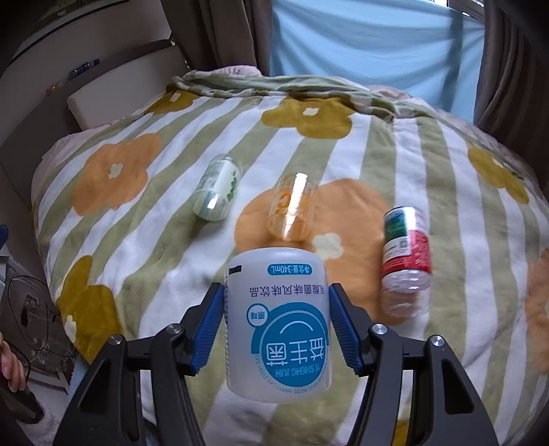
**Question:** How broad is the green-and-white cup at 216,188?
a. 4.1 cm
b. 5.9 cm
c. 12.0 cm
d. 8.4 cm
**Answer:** b

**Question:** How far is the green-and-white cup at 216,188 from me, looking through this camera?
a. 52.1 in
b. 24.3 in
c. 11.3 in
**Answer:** c

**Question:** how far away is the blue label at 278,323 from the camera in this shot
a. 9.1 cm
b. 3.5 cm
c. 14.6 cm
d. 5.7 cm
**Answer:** a

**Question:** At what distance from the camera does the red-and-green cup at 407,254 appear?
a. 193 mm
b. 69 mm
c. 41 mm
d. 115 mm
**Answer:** a

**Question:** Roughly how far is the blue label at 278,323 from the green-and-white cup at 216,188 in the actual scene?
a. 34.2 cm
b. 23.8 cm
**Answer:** b

